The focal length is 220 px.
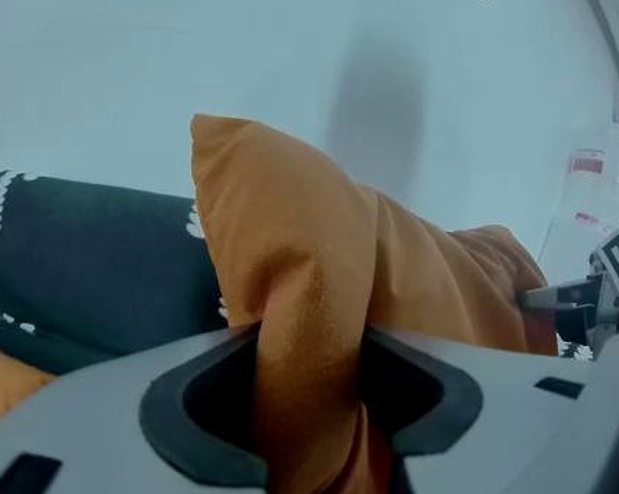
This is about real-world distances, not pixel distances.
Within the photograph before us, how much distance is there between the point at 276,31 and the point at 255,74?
9.2cm

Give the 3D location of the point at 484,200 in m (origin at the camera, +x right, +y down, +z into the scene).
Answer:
(0.502, -0.120, 0.517)

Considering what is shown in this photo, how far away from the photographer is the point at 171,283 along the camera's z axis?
0.306 meters

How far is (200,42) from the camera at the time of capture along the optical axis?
253 mm

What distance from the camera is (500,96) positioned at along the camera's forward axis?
40.5 cm

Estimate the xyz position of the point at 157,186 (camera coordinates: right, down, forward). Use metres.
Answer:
(-0.268, -0.101, 0.330)

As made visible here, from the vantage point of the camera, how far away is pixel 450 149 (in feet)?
1.417

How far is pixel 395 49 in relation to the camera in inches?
12.57

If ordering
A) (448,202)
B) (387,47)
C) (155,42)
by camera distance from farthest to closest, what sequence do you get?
(448,202)
(387,47)
(155,42)

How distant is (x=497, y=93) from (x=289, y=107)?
58.8cm

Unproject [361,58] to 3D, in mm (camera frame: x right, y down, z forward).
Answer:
(100, -352, 318)

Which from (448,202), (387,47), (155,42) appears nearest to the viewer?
(155,42)

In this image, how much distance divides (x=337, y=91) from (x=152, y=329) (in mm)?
523

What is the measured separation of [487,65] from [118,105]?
85.3 cm

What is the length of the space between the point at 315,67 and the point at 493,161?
542mm

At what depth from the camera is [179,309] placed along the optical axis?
313mm

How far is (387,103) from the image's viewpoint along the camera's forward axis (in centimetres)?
36.2

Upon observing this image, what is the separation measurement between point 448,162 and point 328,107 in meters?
0.320

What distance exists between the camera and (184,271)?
310 mm

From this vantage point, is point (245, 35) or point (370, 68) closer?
point (245, 35)

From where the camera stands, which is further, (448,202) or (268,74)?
(448,202)

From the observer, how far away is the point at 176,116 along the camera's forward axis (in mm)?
295

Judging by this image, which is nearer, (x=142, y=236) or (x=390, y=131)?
(x=142, y=236)
